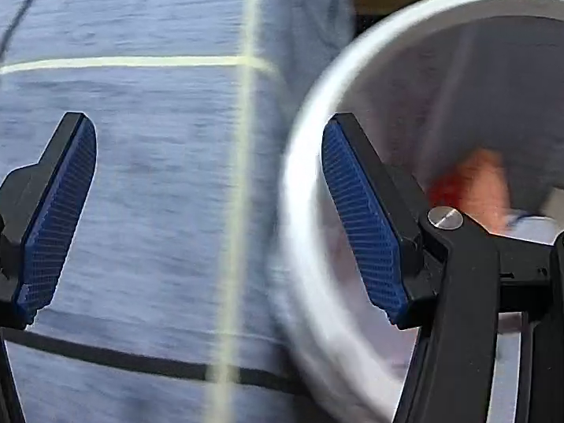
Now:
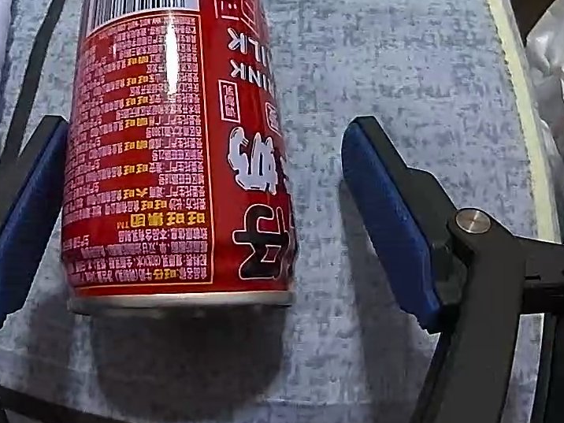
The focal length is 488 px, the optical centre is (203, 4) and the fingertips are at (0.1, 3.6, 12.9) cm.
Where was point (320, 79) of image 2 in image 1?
[106, 131]
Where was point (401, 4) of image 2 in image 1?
[170, 87]
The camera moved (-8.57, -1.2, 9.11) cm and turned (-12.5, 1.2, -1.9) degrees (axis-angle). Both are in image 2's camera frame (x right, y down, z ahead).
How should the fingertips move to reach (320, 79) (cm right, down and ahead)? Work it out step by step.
In image 1: (106, 131)
Lens distortion: small
Without the rotation = (106, 131) rotated by (12.5, -1.2, 1.9) degrees = (96, 19)
Shift in x = 96 - 320 = -224 px
Pixels from centre = 96 - 203 = -107 px
Depth = (focal length × move right - pixels from centre × move ahead) / shift = (488 × (-8.57) - (-107) × 9.11) / (-224) = (-4182.16 - (-974.77)) / (-224) = -3207.39 / (-224) = 14.3 cm
Right of the camera ≈ 3.6 cm
Down from the camera ≈ 2.2 cm
Offset = (right, down, depth) - fingertips = (3.6, 2.2, 14.3) - (0.1, 3.6, 12.9) = (3.5, -1.4, 1.4) cm
Between the fingers? no
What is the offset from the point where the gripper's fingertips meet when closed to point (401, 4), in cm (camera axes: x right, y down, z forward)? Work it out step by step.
In image 1: (170, 87)
Lens distortion: large, but it mostly cancels out here
Without the rotation = (170, 87) rotated by (12.5, -1.2, 1.9) degrees = (159, -22)
Shift in x = 159 - 401 = -242 px
Pixels from centre = 159 - 203 = -44 px
Depth = (focal length × move right - pixels from centre × move ahead) / shift = (488 × (-8.57) - (-44) × 9.11) / (-242) = (-4182.16 - (-400.84)) / (-242) = -3781.32 / (-242) = 15.6 cm
Right of the camera ≈ 6.7 cm
Down from the camera ≈ 0.0 cm
Offset = (right, down, depth) - fingertips = (6.7, 0.0, 15.6) - (0.1, 3.6, 12.9) = (6.6, -3.6, 2.7) cm
Between the fingers? no
